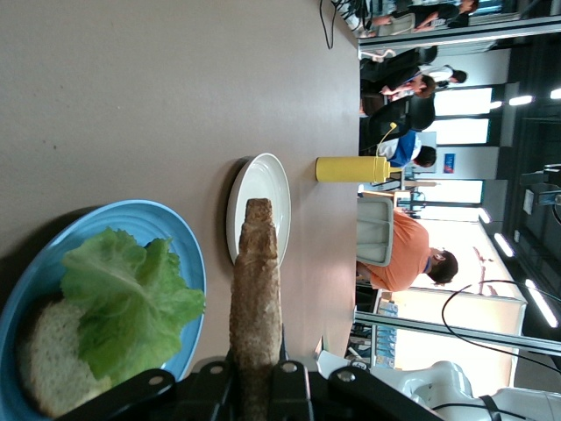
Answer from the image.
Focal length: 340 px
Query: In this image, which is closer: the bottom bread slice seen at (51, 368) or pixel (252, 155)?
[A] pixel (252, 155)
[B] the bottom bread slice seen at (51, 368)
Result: B
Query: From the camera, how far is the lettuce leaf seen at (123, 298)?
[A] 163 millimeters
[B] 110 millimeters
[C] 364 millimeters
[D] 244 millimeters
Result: D
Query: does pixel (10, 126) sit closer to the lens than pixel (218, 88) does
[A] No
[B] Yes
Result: B
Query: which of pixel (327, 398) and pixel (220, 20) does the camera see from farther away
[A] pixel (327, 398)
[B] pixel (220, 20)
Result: B
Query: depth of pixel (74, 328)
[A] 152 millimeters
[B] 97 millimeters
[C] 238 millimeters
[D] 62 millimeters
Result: C
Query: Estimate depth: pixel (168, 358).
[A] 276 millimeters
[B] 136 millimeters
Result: A
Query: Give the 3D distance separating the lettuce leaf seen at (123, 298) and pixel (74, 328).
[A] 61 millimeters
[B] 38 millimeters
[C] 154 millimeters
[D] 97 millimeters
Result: B
